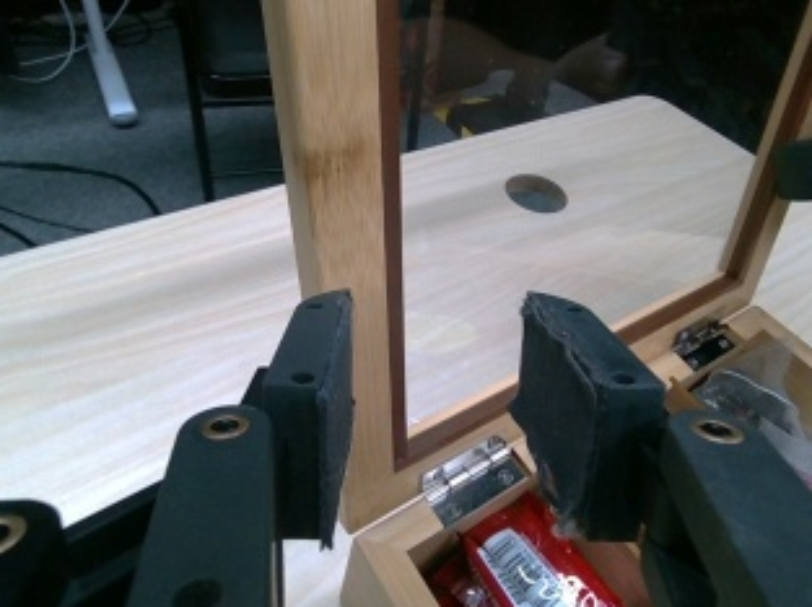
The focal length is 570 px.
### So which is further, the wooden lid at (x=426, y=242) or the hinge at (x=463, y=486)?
The hinge sits farther back.

